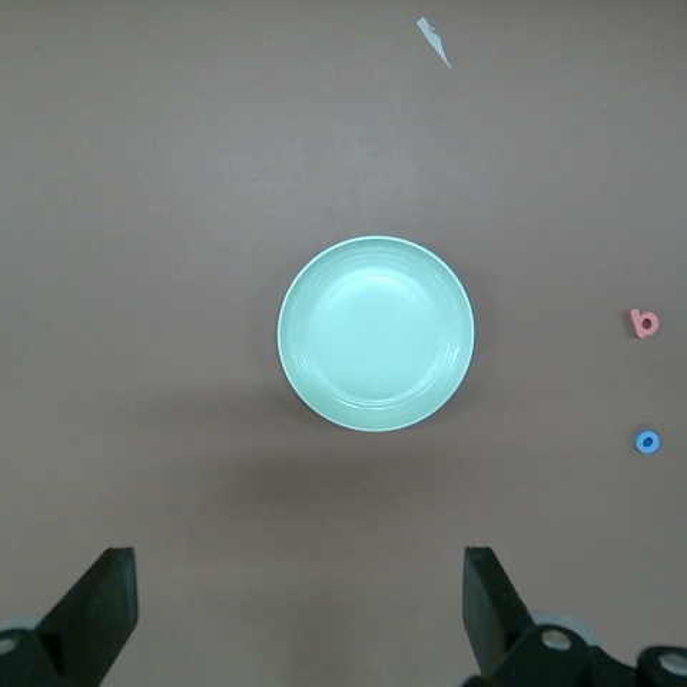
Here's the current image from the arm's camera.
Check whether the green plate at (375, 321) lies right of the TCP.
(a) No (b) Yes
(b) Yes
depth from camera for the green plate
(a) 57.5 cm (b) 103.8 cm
(a) 57.5 cm
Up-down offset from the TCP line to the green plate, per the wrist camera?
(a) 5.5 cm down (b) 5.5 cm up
(b) 5.5 cm up
